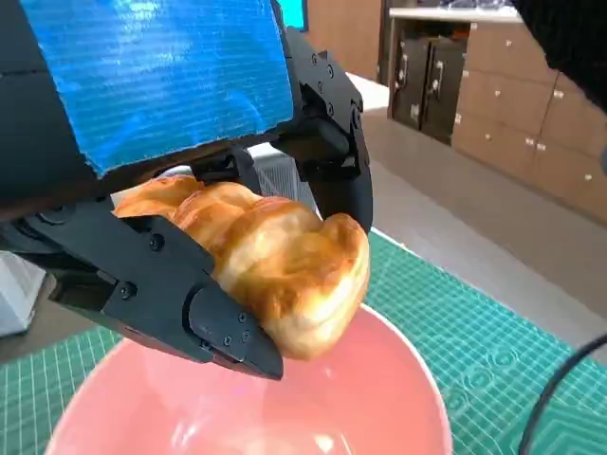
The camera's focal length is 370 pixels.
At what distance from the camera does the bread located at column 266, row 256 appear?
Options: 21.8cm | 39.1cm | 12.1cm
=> 12.1cm
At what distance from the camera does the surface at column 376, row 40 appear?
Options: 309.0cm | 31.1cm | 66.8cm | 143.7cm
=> 309.0cm
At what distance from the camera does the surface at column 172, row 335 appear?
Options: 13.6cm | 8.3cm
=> 8.3cm
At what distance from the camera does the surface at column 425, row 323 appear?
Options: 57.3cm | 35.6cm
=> 35.6cm
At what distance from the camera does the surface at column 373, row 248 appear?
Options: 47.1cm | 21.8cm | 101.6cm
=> 47.1cm
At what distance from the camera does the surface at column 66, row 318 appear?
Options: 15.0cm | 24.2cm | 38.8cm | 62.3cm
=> 38.8cm
